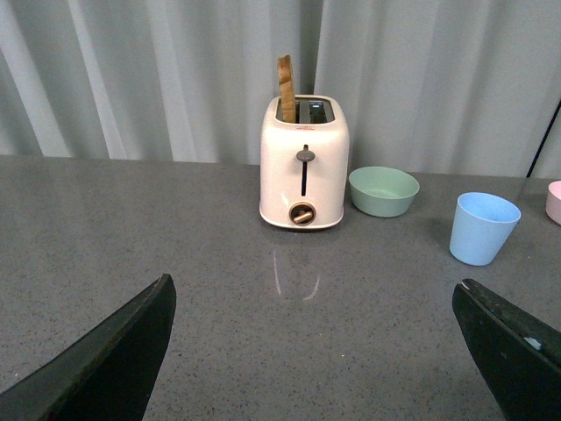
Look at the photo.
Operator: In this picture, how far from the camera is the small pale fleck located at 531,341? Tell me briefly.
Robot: That's 73 millimeters.
